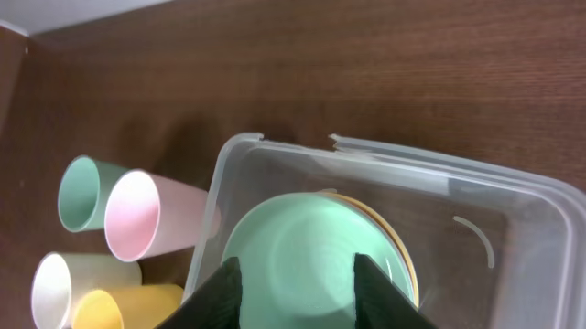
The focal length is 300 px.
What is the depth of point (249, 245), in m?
0.20
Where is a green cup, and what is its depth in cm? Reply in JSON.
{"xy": [90, 176], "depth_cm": 32.5}
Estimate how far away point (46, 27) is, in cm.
63.9
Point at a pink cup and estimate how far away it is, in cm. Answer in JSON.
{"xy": [169, 214], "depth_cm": 25.2}
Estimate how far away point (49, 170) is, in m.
0.52
